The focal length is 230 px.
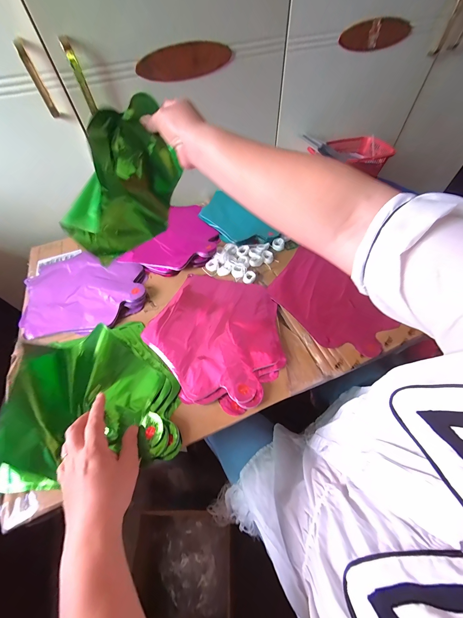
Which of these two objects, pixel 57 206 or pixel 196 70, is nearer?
pixel 196 70

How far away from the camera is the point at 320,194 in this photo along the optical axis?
0.237 meters

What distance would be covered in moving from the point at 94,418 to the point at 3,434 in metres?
0.114

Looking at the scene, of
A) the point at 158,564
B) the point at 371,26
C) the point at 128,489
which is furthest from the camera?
the point at 158,564

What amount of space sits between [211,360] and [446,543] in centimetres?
29.9

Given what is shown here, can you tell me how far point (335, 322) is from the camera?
440 mm

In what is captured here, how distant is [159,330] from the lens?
424 mm

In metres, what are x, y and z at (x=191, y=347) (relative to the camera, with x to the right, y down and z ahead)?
(-0.069, 0.066, 0.403)

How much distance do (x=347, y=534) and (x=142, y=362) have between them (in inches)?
13.21

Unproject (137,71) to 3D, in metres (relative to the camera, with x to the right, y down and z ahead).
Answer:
(-0.183, -0.462, 0.455)

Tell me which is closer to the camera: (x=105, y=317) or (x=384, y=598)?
(x=384, y=598)

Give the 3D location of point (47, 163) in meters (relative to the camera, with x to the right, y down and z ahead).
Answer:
(-0.457, -0.362, 0.582)

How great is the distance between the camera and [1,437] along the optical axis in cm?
29.1

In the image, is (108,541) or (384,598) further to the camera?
(108,541)

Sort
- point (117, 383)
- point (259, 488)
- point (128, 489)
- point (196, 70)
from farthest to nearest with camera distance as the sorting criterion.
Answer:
point (196, 70) > point (259, 488) > point (117, 383) > point (128, 489)

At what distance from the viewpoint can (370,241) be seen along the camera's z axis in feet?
0.726

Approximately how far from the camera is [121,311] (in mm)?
451

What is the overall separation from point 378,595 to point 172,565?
739mm

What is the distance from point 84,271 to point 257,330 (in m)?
0.406

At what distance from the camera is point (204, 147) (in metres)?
0.287

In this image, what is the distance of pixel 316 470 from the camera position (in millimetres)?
352

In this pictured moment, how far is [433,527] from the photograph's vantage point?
0.563ft

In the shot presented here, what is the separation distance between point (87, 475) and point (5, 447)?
0.132m
